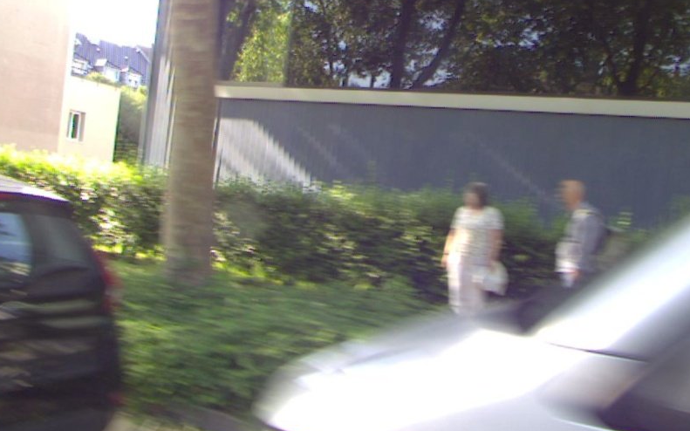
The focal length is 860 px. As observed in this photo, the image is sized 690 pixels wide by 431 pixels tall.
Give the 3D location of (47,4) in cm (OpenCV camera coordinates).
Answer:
(-1235, -837, 3573)

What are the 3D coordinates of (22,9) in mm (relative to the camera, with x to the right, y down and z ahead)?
(-13021, -7980, 34727)

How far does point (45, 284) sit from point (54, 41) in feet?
116

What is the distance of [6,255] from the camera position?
385 cm

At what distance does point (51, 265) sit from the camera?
12.0ft

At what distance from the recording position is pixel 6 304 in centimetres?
334

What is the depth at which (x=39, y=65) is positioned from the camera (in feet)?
117

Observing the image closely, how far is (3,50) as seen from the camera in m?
34.2

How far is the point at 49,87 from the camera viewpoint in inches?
1424

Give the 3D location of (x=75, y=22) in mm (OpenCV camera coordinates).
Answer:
(-11766, -8052, 37542)

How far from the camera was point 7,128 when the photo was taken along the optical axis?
34625 mm

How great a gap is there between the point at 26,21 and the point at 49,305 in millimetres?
34514

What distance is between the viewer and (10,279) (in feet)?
10.9

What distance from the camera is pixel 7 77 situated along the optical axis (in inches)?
1354
